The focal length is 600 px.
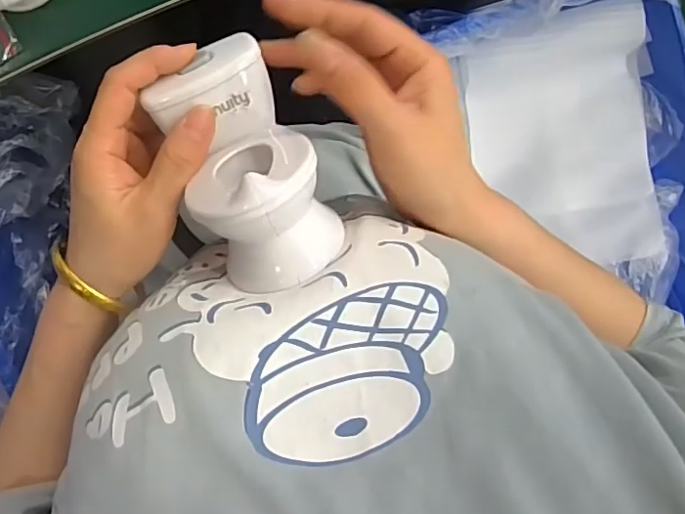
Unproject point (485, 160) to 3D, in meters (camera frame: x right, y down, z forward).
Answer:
(0.248, -0.155, 0.990)

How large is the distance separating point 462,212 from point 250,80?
12.7cm

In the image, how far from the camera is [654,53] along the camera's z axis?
0.916 m

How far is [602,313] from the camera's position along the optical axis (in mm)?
347

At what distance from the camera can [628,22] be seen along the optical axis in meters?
0.909

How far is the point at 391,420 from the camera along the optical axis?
9.21 inches

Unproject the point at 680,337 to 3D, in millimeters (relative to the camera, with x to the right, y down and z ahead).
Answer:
(234, 54, 355)

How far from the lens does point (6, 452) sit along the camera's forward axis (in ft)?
1.081

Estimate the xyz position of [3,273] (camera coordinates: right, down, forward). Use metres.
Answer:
(-0.261, 0.016, 0.413)

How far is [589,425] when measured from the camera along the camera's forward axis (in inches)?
8.52

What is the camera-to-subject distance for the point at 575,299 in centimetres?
34.0

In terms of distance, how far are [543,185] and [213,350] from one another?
886mm

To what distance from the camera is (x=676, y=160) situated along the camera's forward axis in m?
0.945

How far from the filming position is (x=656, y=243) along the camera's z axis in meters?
0.970

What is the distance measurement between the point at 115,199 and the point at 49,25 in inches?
5.77
